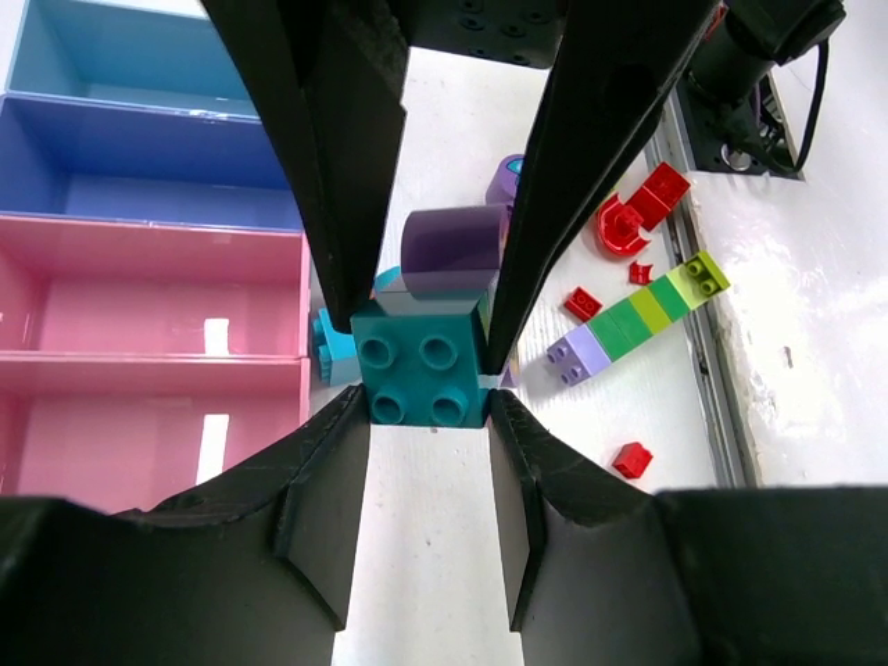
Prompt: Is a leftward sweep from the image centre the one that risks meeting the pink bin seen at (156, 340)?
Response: Yes.

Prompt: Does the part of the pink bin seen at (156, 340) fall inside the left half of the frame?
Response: Yes.

